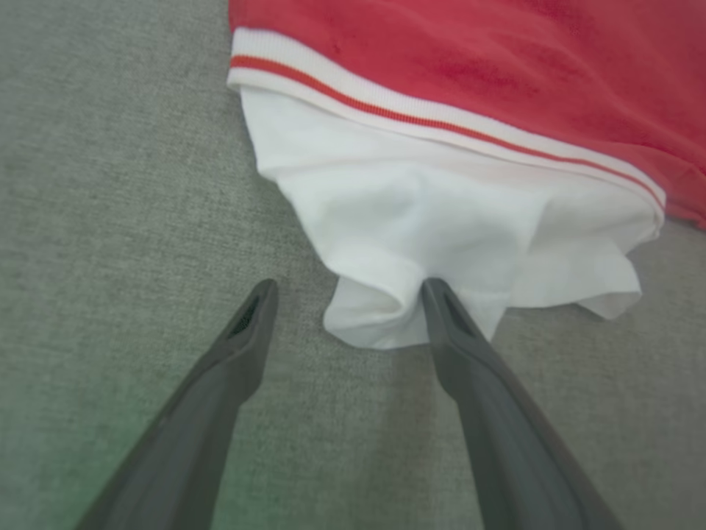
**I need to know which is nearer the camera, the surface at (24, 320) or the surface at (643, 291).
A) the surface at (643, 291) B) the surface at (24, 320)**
B

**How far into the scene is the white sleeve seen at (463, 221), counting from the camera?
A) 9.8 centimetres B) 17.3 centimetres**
A

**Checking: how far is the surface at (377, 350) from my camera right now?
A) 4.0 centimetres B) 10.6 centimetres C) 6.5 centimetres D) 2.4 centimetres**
B

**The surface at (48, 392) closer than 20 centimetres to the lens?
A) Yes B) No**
A

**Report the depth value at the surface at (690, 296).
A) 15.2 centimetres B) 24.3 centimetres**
A

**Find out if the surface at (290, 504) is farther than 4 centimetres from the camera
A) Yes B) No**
A

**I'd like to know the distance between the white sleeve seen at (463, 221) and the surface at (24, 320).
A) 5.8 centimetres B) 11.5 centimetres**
B

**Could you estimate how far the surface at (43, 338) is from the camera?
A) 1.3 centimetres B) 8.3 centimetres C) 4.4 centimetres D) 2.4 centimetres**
B

